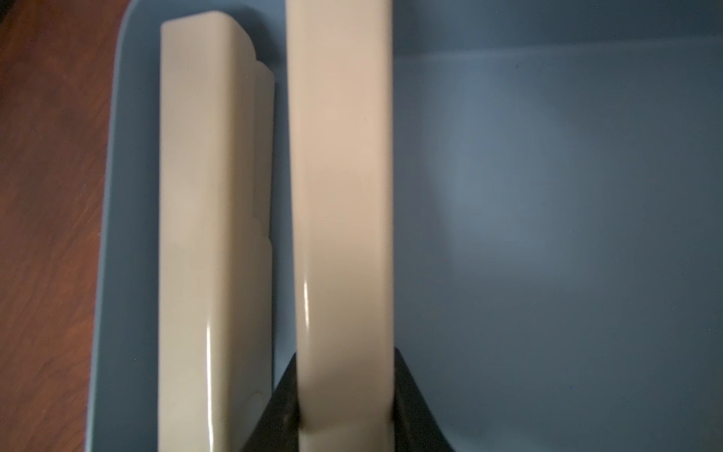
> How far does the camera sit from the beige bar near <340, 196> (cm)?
6.5 centimetres
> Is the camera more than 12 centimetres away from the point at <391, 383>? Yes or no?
no
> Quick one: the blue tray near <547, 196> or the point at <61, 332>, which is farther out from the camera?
the point at <61, 332>
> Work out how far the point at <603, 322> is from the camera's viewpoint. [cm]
8.9 centimetres
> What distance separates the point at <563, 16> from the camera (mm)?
77 millimetres
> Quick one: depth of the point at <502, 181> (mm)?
95 millimetres
